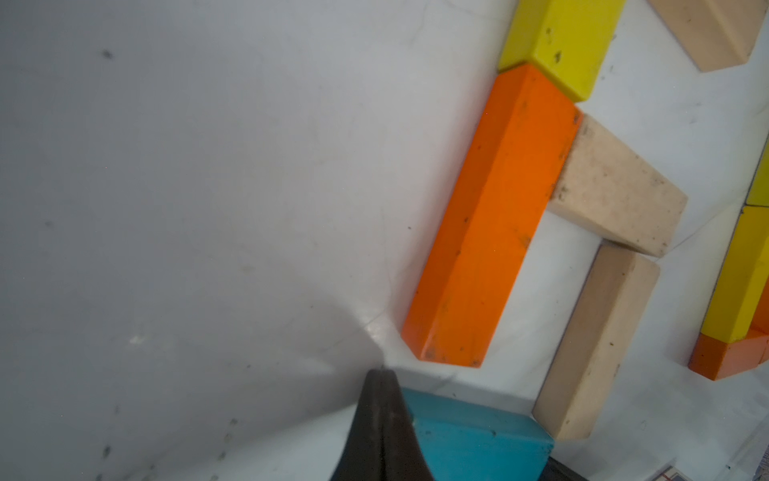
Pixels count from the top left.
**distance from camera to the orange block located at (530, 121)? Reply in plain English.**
Estimated at 7.9 centimetres.

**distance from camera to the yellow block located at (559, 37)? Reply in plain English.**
Estimated at 7.6 centimetres.

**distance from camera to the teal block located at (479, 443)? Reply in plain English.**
Estimated at 10.2 centimetres.

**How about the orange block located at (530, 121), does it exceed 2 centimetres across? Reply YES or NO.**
YES.

